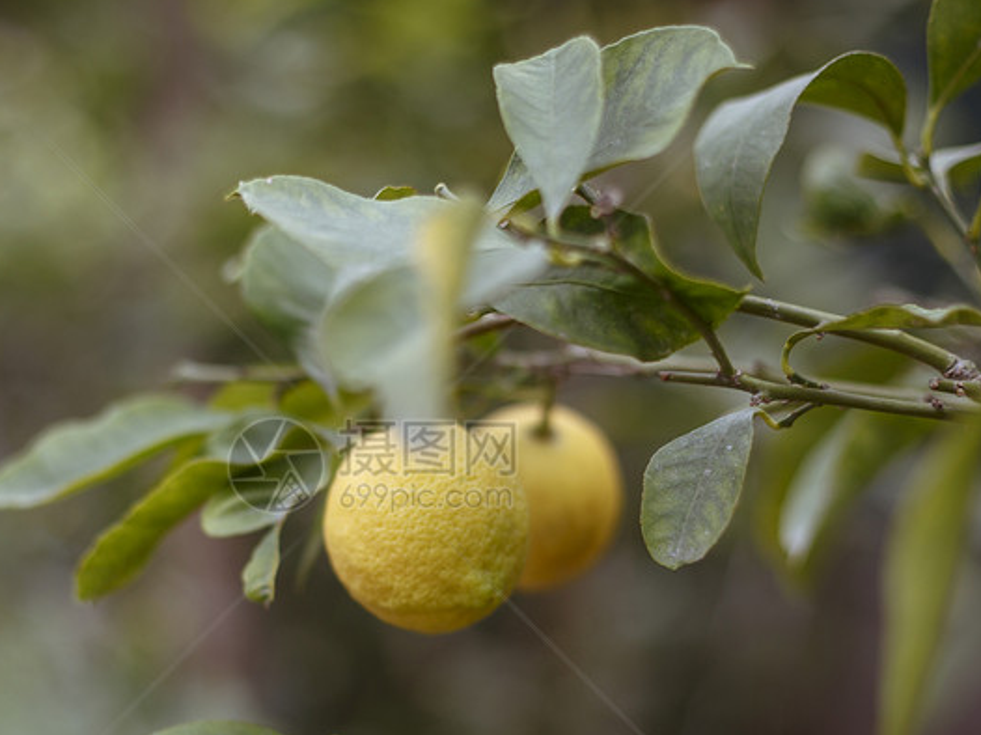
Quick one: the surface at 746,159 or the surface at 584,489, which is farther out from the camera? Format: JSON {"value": "surface at 584,489"}
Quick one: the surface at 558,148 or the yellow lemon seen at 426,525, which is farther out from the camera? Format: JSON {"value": "yellow lemon seen at 426,525"}
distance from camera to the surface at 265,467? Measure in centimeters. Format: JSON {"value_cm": 38.8}
